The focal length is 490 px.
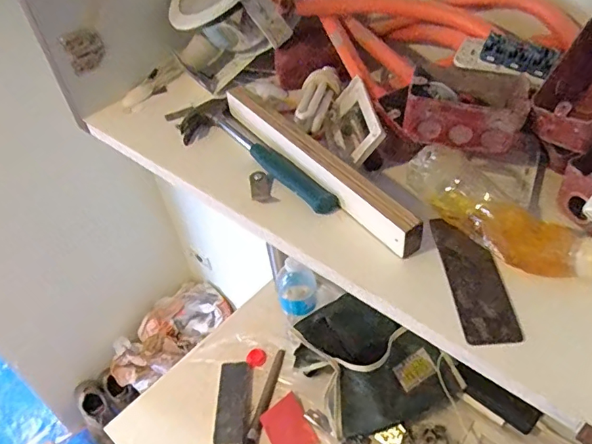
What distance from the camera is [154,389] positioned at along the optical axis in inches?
40.19

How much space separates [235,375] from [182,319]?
2.928ft

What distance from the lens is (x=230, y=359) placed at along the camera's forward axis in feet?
3.458

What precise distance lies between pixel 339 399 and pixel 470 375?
254 millimetres

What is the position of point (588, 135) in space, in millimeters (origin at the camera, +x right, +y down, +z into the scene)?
(241, -71, 403)

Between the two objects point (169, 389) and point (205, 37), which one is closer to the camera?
point (205, 37)

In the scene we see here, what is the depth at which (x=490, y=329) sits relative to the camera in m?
0.365

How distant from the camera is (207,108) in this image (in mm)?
608

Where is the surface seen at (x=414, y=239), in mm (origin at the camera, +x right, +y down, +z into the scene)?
(102, 15, 418)

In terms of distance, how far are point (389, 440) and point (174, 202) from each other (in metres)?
1.104

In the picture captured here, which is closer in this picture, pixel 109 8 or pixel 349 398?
pixel 109 8

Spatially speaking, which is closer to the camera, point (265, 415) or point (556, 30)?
point (556, 30)

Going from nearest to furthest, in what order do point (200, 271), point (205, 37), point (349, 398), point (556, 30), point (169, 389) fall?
point (556, 30), point (205, 37), point (349, 398), point (169, 389), point (200, 271)

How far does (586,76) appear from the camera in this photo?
43.8cm

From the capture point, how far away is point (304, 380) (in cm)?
100.7

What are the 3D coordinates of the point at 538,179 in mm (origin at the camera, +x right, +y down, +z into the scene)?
(236, -42, 475)

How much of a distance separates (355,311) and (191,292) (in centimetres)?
108.1

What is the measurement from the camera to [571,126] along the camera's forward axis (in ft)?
1.311

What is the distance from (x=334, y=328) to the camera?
92.8 cm

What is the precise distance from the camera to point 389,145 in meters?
0.512

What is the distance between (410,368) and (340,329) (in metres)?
0.146

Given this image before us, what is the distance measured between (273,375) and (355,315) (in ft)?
0.805

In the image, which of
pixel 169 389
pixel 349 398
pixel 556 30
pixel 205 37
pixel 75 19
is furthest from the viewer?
pixel 169 389
